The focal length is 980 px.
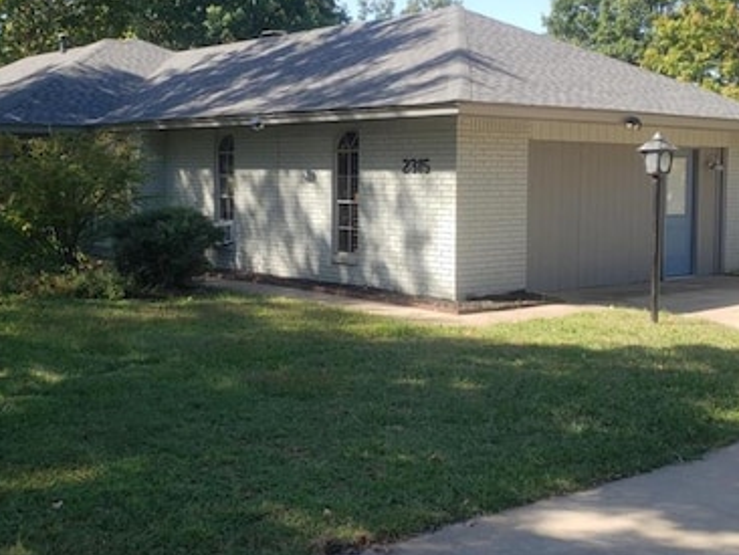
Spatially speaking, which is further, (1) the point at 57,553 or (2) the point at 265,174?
(2) the point at 265,174

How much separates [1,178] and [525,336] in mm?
7508

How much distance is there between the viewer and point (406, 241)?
1293cm

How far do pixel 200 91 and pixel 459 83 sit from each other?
689cm

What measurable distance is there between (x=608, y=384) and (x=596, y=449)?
1698 millimetres

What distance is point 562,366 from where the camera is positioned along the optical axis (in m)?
8.32

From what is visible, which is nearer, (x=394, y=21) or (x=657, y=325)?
(x=657, y=325)

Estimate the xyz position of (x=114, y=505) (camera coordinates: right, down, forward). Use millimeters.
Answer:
(-1260, 1121, 4910)

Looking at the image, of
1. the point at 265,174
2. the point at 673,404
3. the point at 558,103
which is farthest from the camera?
the point at 265,174

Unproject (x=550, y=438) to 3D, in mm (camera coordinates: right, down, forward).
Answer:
(1119, 996, 6194)

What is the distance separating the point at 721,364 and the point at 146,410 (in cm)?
485

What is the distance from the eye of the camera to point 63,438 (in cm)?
606

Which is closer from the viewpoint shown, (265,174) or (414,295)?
(414,295)

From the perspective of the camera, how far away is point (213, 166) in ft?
54.1

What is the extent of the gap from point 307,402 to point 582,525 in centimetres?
262

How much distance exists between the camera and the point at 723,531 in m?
4.83

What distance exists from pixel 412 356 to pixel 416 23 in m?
9.15

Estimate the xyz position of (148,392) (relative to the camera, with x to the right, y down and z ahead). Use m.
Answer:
(-1.62, 0.84, 7.26)

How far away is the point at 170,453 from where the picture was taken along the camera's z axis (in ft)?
19.0

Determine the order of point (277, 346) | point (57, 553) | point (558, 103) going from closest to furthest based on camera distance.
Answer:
point (57, 553), point (277, 346), point (558, 103)

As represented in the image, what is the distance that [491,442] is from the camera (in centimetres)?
611

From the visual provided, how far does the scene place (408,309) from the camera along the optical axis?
12.1 meters

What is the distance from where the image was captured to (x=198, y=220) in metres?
13.2
